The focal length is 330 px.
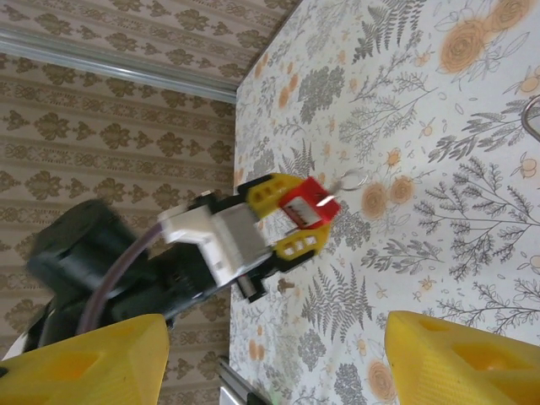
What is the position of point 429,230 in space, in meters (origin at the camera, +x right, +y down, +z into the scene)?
(0.149, 0.027, 0.310)

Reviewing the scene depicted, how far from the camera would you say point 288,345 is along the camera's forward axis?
532 millimetres

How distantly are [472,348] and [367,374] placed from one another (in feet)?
1.12

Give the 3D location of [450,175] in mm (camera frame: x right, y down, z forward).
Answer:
(160, -24, 295)

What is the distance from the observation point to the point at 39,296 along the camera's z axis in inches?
27.69

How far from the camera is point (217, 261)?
8.70 inches

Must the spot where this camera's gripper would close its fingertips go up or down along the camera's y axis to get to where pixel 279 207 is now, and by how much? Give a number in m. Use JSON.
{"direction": "up", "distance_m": 0.031}

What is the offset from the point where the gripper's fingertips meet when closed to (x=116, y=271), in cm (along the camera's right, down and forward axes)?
(-11.2, 1.4, 14.0)

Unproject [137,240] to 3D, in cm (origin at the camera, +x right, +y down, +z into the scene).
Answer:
(-9.8, 2.8, 23.9)

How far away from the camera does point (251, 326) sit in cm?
67.2

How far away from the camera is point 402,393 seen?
0.274ft

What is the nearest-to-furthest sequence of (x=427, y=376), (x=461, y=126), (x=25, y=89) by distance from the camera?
1. (x=427, y=376)
2. (x=461, y=126)
3. (x=25, y=89)

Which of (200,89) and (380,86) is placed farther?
(200,89)

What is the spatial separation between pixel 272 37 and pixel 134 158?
44.7 centimetres

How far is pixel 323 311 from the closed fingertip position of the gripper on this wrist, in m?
0.38

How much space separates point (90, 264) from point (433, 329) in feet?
0.76

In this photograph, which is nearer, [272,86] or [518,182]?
[518,182]

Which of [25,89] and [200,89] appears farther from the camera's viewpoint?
[200,89]

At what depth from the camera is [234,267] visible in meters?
0.21

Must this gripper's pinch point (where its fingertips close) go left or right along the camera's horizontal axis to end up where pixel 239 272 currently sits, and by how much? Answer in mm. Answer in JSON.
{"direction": "left", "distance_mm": 23}

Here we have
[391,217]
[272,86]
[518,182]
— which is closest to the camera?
[518,182]

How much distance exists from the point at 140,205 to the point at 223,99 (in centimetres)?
38.3

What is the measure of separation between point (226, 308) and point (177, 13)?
706mm

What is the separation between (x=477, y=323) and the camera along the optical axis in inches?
10.31

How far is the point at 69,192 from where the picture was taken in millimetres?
758

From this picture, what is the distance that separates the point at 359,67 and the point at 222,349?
74.0cm

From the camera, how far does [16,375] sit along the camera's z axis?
0.201ft
